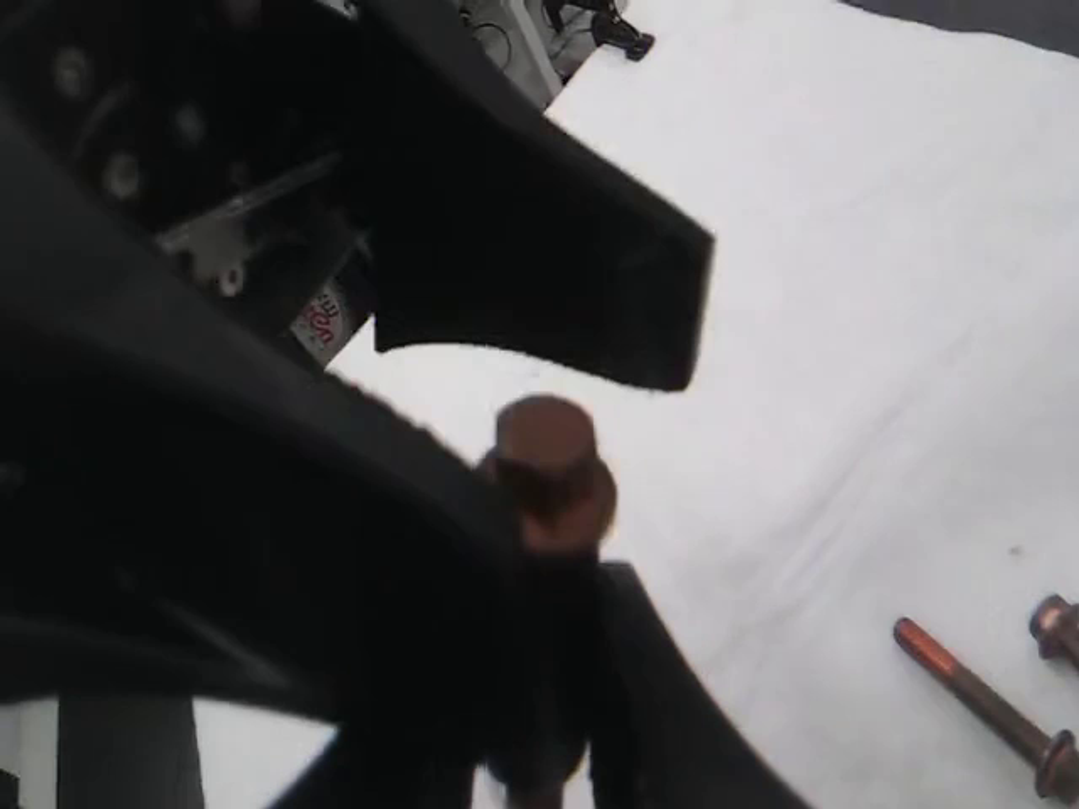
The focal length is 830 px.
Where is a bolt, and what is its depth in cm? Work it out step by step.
Location: (1054, 624)
Opposite edges: (1054, 595), (1054, 656)
Size in pixels = 656 - 595 = 61 px
Physical size ≈ 1.6 cm
Depth = focal length × physical size / size in pixels = 830 × 1.6 / 61 = 21.8 cm
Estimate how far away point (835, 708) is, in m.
0.262
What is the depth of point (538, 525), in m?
0.097
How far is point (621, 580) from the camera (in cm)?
10.9
